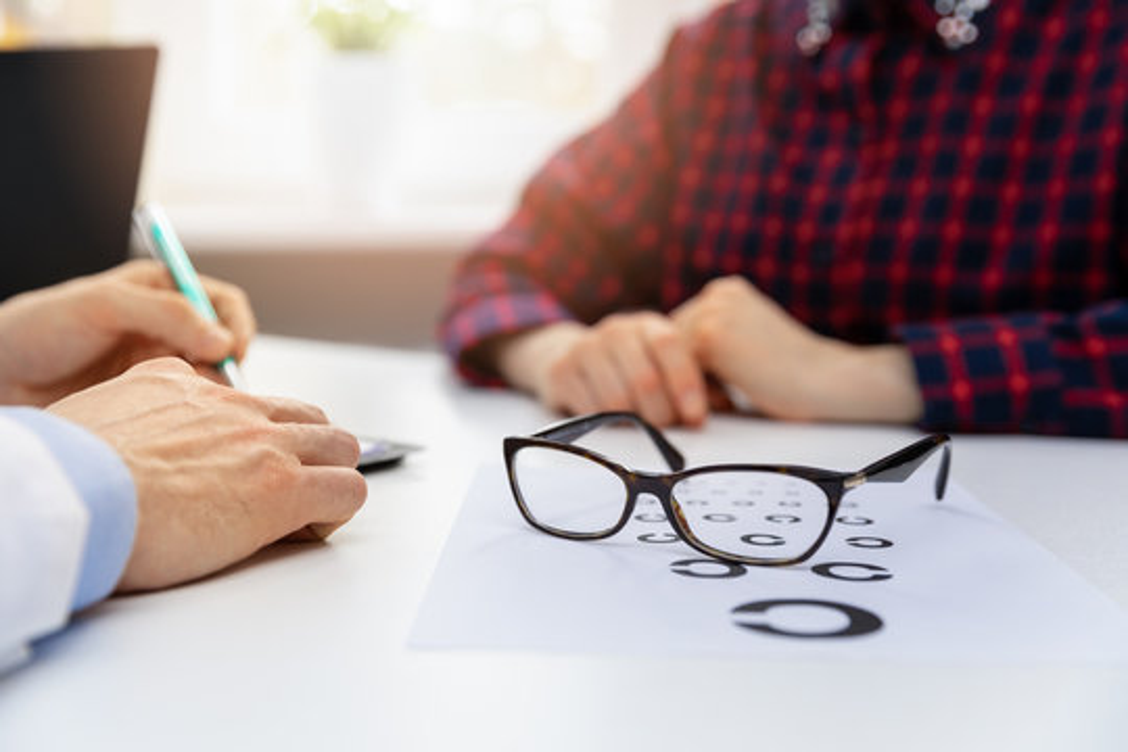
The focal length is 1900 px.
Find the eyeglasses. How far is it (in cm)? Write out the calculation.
Location: (692, 496)
Edges: (512, 483), (938, 500)
Span in pixels = sqrt((938 - 512)^2 + (500 - 483)^2) = 426 px
Physical span: about 17.2 cm
Distance = focal length * physical span / span in pixels = 1900 * 17.2 / 426 = 76.7 cm
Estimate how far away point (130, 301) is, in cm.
87.9
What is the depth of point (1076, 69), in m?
1.13
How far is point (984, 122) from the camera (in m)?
1.15
